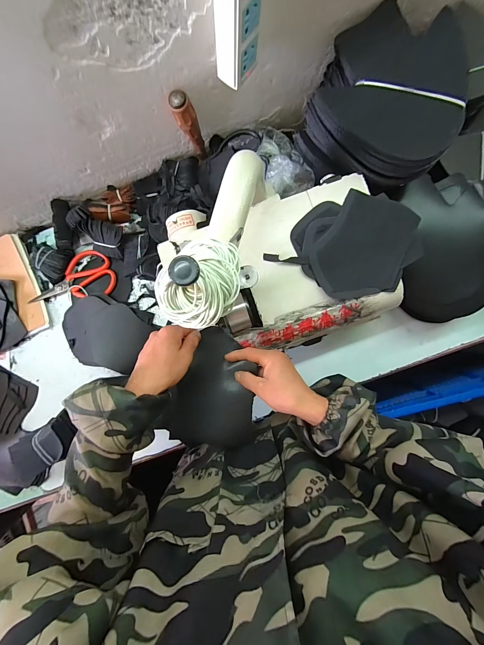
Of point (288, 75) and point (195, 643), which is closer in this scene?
point (195, 643)

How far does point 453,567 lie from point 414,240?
38.0 cm

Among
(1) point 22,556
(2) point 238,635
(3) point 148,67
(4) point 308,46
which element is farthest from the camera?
(4) point 308,46

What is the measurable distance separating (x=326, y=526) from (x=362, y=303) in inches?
11.59

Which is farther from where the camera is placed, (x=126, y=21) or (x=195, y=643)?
(x=126, y=21)

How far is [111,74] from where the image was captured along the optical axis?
13.66 inches

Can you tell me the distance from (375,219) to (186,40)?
34.0cm

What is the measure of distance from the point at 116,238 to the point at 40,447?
1.331ft

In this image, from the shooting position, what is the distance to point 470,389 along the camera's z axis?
31.55 inches

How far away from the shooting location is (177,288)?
0.23 meters

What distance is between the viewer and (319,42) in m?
0.41

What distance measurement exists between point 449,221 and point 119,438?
58.8 centimetres

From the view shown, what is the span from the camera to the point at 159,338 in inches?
14.09

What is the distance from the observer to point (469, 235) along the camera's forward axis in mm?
447

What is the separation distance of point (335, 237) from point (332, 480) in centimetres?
32.3

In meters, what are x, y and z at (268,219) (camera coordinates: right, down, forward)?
(0.041, -0.158, 0.419)

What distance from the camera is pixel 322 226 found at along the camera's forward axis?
413 millimetres

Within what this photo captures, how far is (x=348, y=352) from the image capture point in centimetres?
55.4

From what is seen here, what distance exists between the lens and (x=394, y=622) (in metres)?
0.17

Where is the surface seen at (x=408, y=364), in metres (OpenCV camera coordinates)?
(0.338, 0.085, 0.550)

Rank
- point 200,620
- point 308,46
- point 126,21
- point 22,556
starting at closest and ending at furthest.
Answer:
point 200,620 < point 22,556 < point 126,21 < point 308,46

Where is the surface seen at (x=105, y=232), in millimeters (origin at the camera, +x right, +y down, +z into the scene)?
(-263, -174, 523)

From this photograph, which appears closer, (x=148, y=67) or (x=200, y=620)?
(x=200, y=620)
